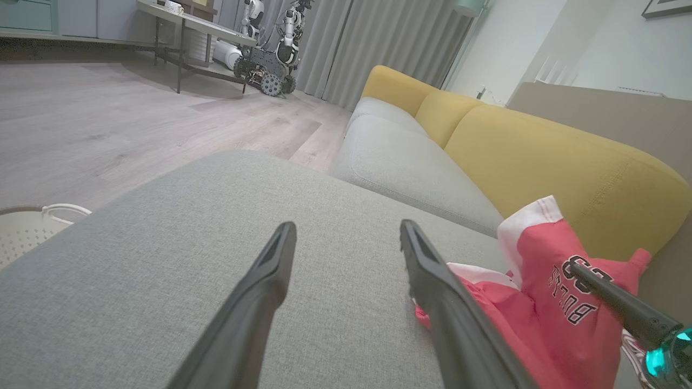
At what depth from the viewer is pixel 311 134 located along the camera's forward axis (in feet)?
6.758

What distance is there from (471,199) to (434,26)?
331.1 centimetres

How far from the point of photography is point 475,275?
322mm

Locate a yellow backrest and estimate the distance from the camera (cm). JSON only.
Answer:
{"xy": [540, 156], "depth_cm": 86.3}

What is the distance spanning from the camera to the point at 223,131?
1484 millimetres

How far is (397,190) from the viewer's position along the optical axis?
720mm

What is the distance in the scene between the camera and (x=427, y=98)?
2603 millimetres

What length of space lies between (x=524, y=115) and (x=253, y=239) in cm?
131.8

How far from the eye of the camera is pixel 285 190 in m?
0.419

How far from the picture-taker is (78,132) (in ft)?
3.224

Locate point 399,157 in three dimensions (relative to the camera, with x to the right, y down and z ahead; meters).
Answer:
(0.182, -0.165, 0.898)

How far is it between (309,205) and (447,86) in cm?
339.7

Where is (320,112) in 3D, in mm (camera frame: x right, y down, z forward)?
(-276, -1024, 2891)

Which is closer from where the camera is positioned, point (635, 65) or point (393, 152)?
point (393, 152)

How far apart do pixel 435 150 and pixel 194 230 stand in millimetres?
1273

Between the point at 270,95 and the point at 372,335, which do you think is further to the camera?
the point at 270,95

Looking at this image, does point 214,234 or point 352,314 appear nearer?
point 352,314

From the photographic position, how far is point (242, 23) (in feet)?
9.857
